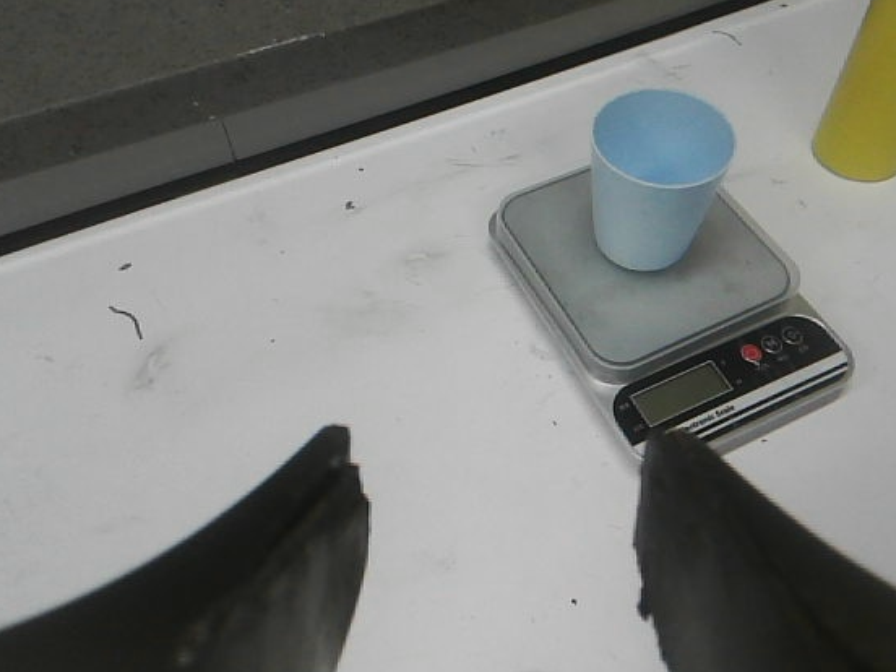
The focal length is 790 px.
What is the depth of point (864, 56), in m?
0.496
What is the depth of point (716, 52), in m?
0.655
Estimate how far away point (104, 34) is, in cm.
50.0
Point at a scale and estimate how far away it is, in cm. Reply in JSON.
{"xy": [710, 346], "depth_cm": 45.2}
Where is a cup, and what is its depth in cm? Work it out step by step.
Location: (663, 143)
Edge pixels: (663, 90), (663, 268)
Size in the image = 268 - 90 = 178 px
Actual size: about 9.9 cm
Distance from the camera = focal length * actual size / size in the image = 790 * 9.9 / 178 = 43.9 cm
